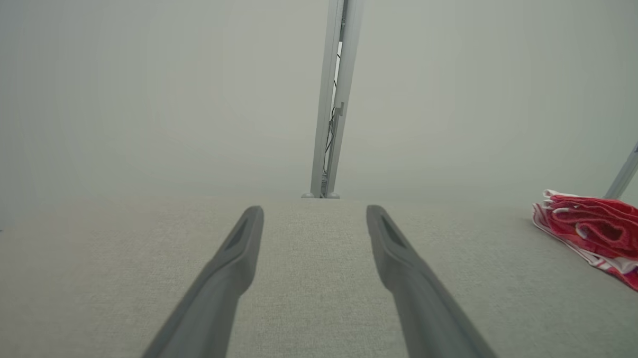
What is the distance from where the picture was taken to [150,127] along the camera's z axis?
643 millimetres

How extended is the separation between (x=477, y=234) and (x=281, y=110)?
50.8 centimetres

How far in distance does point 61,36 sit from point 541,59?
3.773 feet

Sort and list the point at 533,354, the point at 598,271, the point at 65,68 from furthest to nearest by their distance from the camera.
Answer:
the point at 65,68
the point at 598,271
the point at 533,354

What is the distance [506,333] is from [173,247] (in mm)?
362

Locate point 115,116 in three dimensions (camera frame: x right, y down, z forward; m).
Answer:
(-0.489, -0.150, 0.622)

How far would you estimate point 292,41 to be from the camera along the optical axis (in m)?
0.611

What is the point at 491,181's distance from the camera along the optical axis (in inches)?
32.21

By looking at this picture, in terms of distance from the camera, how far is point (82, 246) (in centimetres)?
28.8

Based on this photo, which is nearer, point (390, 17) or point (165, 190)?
point (390, 17)

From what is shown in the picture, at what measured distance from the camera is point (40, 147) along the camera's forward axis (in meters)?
0.617

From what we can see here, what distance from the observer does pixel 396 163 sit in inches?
30.34

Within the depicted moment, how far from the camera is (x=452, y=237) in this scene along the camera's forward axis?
0.375m

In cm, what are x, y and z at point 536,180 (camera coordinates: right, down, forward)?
(71.2, 0.4, 82.9)

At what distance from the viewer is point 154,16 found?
0.554 meters

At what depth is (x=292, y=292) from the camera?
0.252 m

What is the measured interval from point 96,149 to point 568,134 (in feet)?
4.390

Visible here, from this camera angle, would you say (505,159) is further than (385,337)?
Yes

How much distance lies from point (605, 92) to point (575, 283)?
30.54 inches

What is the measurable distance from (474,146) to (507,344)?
667mm

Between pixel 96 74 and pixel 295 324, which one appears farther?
pixel 96 74

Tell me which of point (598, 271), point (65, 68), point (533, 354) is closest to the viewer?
point (533, 354)

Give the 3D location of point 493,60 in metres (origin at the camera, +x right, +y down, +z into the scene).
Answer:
(0.453, -0.307, 0.676)
